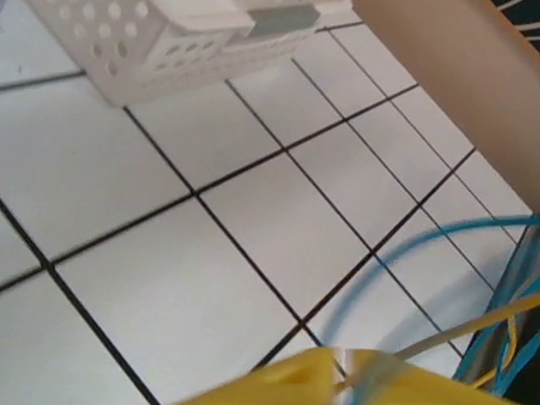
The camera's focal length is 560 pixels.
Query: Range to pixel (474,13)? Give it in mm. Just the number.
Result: 636
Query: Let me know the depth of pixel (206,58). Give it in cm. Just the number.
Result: 35.5
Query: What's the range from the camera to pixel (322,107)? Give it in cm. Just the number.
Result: 48.2
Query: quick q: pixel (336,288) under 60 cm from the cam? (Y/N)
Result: Y
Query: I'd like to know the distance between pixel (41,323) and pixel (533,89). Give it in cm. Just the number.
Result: 58.8
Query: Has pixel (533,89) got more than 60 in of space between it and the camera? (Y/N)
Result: N
